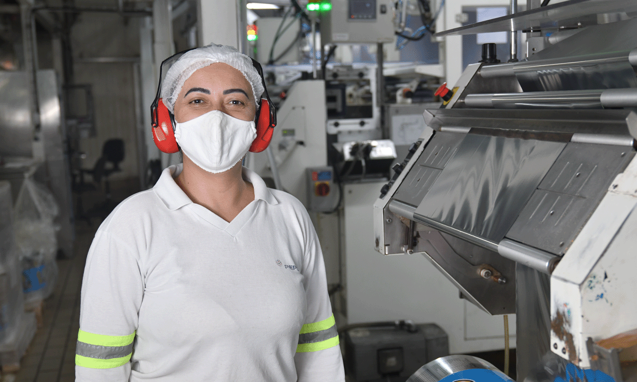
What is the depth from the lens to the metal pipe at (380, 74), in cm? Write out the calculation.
Edges: (379, 42), (380, 106)
Real span across the line of sight ≈ 37.8 cm
Apparent span = √((380 - 379)² + (106 - 42)²) = 64 px
Focal length ≈ 530 px
Distance = focal length · real span / apparent span = 530 · 37.8 / 64 = 313.0 cm
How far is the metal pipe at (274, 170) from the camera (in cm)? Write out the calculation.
Edges: (268, 146), (280, 190)
Real span across the line of sight ≈ 23.3 cm
Apparent span = √((280 - 268)² + (190 - 146)²) = 46 px
Distance = focal length · real span / apparent span = 530 · 23.3 / 46 = 268.5 cm
